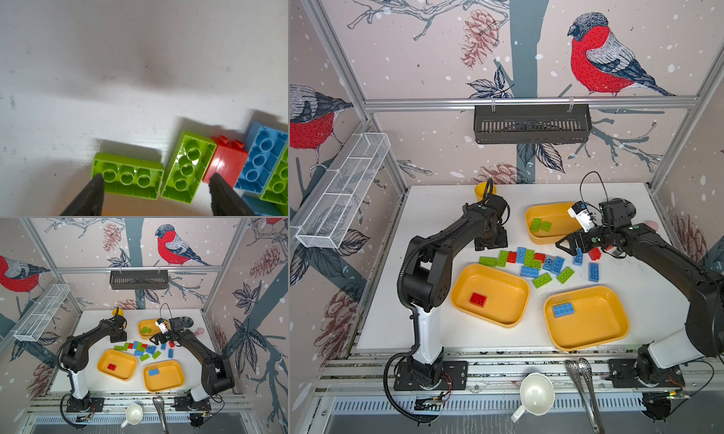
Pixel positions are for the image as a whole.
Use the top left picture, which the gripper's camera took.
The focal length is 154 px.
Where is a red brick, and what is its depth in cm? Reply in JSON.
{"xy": [227, 165], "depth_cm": 14.2}
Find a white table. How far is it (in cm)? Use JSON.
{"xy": [104, 54], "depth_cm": 12.7}
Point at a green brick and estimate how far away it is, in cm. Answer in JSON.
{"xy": [127, 176], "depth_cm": 14.7}
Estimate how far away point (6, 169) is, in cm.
14.5
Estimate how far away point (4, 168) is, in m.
0.145
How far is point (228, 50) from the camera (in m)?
0.132
